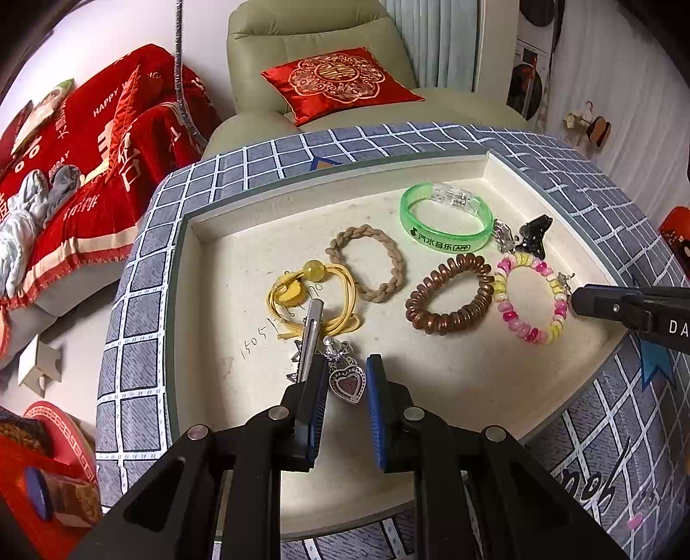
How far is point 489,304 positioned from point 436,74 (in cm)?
124.5

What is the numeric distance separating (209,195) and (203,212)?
8.9cm

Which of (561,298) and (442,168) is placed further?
(442,168)

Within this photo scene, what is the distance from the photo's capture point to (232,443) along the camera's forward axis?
0.07m

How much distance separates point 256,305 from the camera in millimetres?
158

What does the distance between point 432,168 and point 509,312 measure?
0.15 meters

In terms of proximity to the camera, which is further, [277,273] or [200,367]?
[277,273]

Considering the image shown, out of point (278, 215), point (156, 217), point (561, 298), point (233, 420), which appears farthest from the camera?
point (156, 217)

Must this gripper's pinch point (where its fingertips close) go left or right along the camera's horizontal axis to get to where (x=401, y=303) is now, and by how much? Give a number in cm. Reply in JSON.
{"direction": "right", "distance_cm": 3.1}

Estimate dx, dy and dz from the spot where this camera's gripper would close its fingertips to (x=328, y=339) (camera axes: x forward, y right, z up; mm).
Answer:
(6, -10, 11)

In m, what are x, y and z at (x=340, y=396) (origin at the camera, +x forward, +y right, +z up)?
(0.122, -0.004, -0.049)

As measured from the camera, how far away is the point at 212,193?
0.25 meters

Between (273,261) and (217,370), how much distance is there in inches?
3.26

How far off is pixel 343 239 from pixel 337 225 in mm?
23

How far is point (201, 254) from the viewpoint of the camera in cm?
18.4

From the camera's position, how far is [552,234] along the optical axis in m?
0.18

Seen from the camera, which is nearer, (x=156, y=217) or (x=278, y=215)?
(x=278, y=215)

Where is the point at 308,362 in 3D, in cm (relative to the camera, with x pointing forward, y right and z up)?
(12.9, -2.0, -3.4)

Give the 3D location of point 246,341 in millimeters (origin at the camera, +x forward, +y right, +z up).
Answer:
(144, -59, -27)

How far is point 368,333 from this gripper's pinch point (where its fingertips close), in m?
0.02

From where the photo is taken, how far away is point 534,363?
12.6 cm

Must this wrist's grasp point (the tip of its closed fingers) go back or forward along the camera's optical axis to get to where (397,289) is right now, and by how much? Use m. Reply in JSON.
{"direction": "forward", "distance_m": 0.028}

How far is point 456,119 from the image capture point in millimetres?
572

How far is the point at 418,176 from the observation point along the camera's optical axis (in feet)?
0.71

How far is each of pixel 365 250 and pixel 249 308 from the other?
86mm

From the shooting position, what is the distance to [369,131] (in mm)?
313

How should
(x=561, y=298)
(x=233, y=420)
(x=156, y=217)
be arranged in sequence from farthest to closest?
(x=156, y=217)
(x=561, y=298)
(x=233, y=420)
